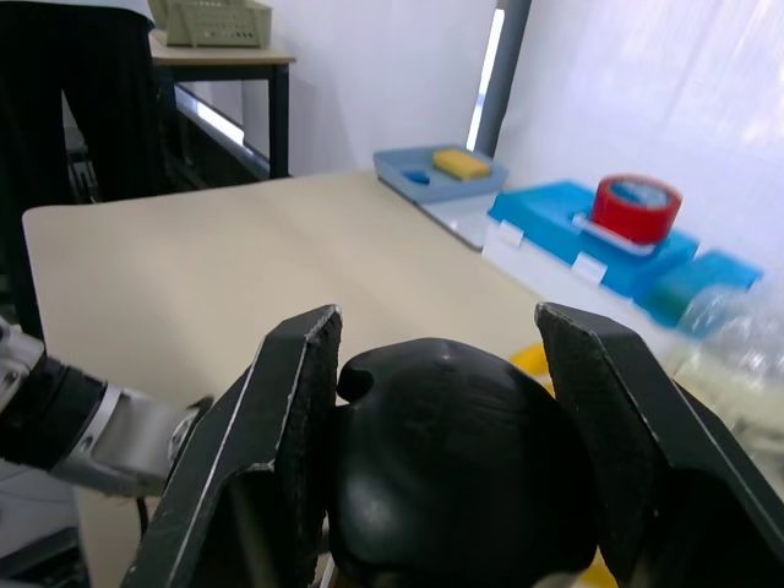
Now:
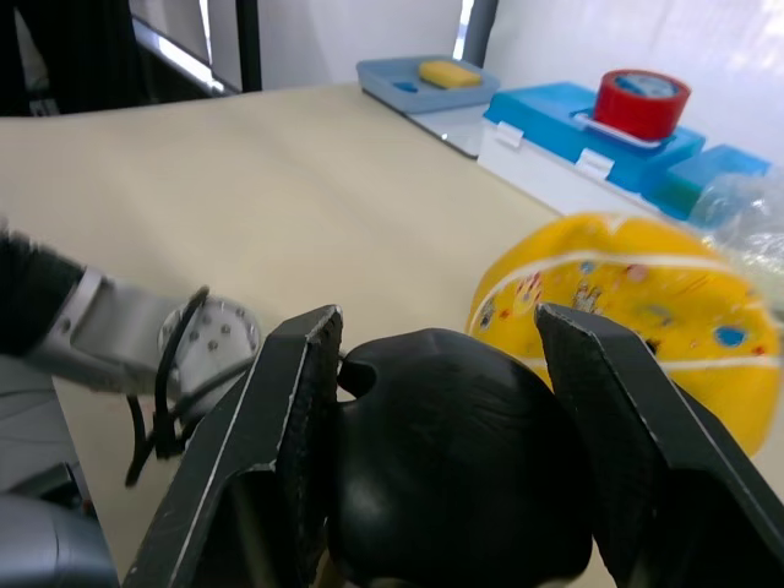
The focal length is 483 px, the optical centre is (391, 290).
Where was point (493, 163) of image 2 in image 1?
[496, 258]
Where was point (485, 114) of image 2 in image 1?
[490, 212]
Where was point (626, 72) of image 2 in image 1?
[622, 178]
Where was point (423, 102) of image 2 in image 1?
[434, 192]
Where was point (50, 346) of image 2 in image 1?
[73, 459]
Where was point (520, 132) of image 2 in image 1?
[520, 232]
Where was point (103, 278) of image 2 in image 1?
[121, 393]
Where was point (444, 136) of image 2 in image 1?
[452, 226]
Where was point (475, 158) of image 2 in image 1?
[480, 251]
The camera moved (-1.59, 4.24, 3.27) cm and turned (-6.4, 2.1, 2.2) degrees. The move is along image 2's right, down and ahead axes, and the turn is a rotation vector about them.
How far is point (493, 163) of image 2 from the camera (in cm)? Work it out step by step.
In image 1: (496, 258)
Lens distortion: small
Without the rotation = (496, 258) rotated by (6.4, -2.1, -2.2) degrees = (477, 200)
Disparity in y = 200 - 163 = 37 px
Pixels from centre = 200 - 290 = -90 px
Depth = (focal length * move down - pixels from centre * move ahead) / disparity = (483 * 4.24 - (-90) * 3.27) / 37 = (2047.92 - (-294.3)) / 37 = 2342.22 / 37 = 63.3 cm
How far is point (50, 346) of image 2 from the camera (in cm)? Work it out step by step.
In image 1: (73, 459)
Lens distortion: small
Without the rotation = (73, 459) rotated by (6.4, -2.1, -2.2) degrees = (64, 416)
Disparity in y = 416 - 346 = 70 px
Pixels from centre = 416 - 290 = 126 px
Depth = (focal length * move down - pixels from centre * move ahead) / disparity = (483 * 4.24 - 126 * 3.27) / 70 = (2047.92 - 412.02) / 70 = 1635.9 / 70 = 23.4 cm
